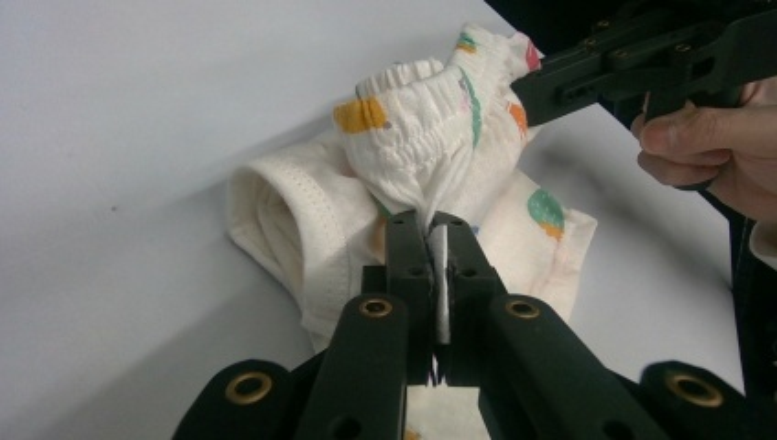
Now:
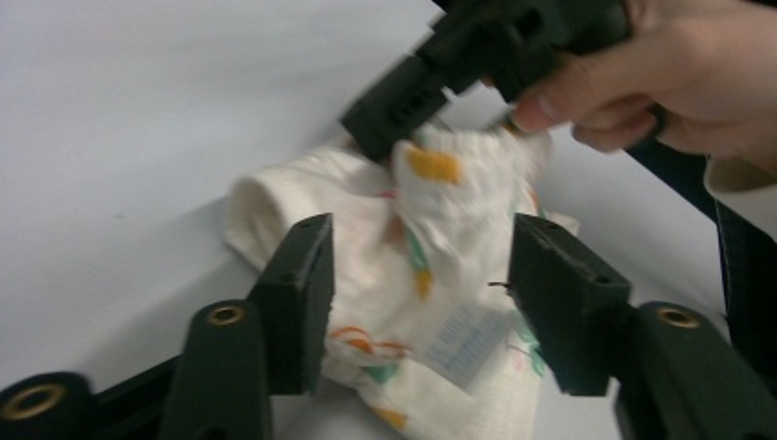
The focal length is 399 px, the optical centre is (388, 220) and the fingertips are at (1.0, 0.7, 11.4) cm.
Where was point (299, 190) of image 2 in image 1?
[304, 176]
